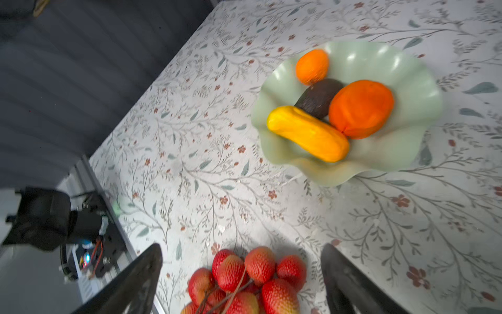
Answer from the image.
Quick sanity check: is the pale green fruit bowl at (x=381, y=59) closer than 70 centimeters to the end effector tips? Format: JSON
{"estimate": true}

